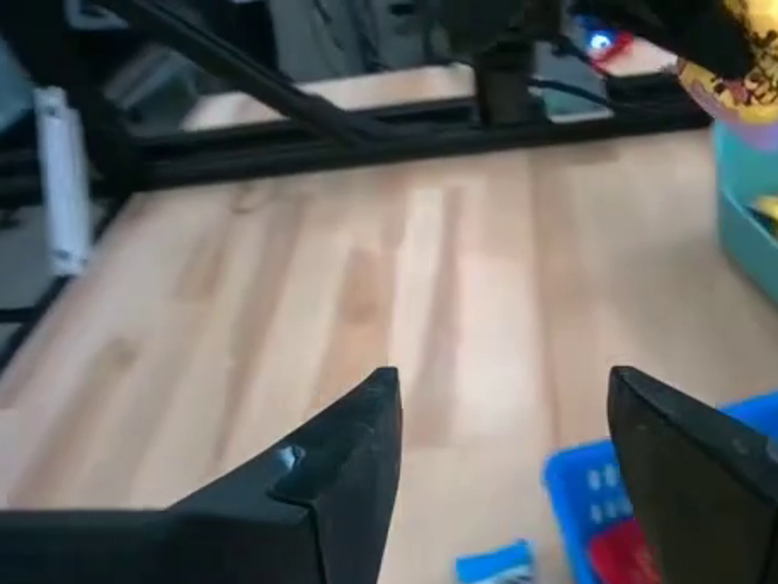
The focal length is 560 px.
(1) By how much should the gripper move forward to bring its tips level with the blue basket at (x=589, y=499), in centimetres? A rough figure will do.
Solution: About 10cm
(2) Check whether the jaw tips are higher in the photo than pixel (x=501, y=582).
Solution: Yes
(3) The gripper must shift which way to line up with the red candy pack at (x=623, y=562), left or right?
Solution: Right
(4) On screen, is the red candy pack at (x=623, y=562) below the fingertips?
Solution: Yes
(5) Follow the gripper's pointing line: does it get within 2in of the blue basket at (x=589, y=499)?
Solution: No
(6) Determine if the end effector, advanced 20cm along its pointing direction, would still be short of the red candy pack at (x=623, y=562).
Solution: No
